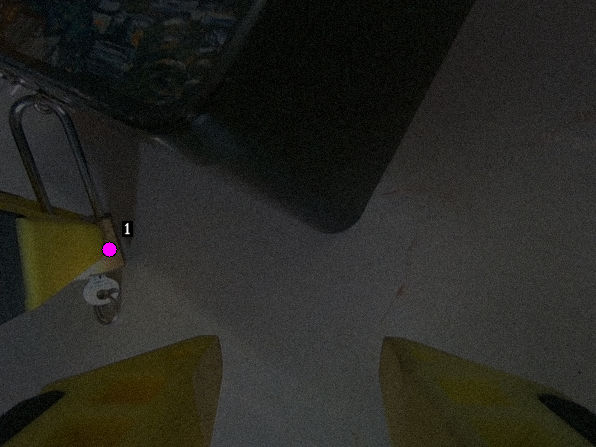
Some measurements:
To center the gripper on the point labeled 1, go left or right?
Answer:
left
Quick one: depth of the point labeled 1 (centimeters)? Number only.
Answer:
17.0
